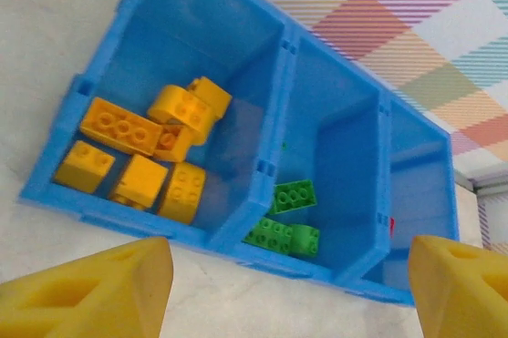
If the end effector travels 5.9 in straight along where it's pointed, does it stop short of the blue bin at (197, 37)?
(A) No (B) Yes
B
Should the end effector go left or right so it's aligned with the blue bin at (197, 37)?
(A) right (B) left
B
